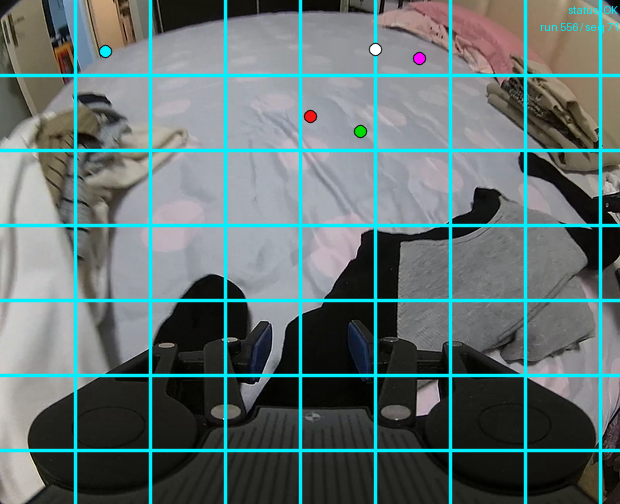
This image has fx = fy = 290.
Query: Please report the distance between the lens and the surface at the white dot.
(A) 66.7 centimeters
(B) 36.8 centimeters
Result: A
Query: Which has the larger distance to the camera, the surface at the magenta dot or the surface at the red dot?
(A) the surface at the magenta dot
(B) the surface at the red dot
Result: A
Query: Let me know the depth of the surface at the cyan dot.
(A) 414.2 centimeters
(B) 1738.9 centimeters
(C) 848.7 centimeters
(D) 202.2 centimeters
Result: D
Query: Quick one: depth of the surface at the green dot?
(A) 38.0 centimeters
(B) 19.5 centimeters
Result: A
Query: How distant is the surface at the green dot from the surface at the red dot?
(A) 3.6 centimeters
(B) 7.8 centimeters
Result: B
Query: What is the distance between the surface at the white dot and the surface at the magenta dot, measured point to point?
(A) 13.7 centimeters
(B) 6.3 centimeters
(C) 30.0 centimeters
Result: A
